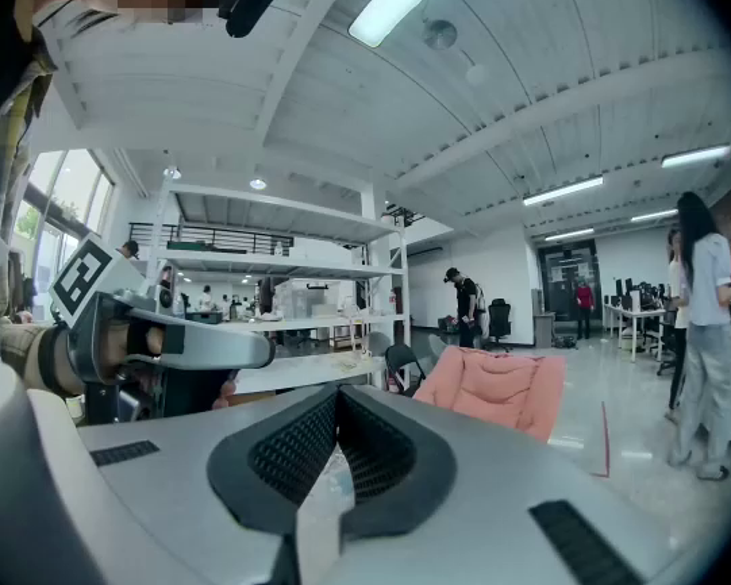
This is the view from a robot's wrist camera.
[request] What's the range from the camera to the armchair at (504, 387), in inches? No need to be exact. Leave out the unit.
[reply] 33
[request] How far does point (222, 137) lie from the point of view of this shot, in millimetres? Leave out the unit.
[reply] 1475
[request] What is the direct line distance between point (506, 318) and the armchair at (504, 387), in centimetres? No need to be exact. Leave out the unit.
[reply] 417
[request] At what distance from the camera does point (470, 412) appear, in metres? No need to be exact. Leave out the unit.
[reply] 0.89
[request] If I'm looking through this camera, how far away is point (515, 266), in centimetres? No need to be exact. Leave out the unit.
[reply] 426
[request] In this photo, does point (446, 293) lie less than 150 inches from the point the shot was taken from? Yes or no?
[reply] no
